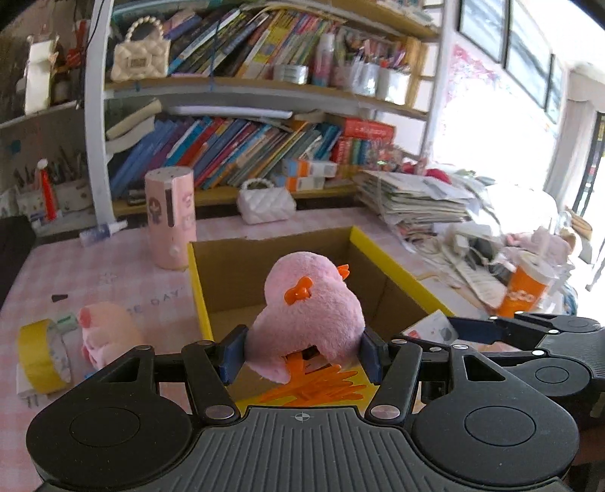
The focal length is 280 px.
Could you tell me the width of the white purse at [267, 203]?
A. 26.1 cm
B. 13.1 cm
B.
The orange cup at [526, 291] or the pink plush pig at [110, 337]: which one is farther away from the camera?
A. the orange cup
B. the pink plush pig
A.
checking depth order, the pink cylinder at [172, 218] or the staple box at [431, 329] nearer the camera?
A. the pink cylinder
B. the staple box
B.
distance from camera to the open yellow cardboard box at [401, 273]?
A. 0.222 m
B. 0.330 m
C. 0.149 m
B.
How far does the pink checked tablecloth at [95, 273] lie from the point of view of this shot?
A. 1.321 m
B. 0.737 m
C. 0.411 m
C.
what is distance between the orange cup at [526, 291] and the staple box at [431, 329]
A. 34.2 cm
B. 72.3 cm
A.
